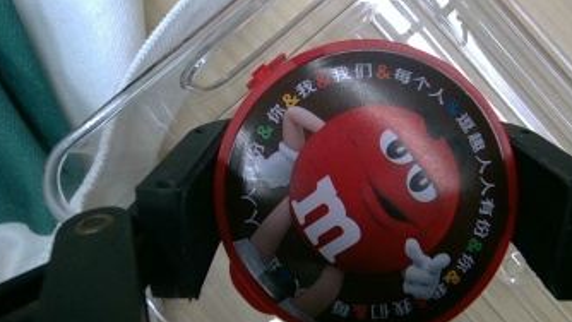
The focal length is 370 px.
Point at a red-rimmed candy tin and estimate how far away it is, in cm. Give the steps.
Position in the image: (369, 185)
Edge pixels: (216, 181), (514, 181)
Size in pixels = 514 - 216 = 298 px
Actual size: about 5.4 cm
Distance = focal length * actual size / size in pixels = 370 * 5.4 / 298 = 6.7 cm
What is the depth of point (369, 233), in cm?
6.6
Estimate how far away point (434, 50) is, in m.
0.16
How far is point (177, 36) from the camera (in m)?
0.13
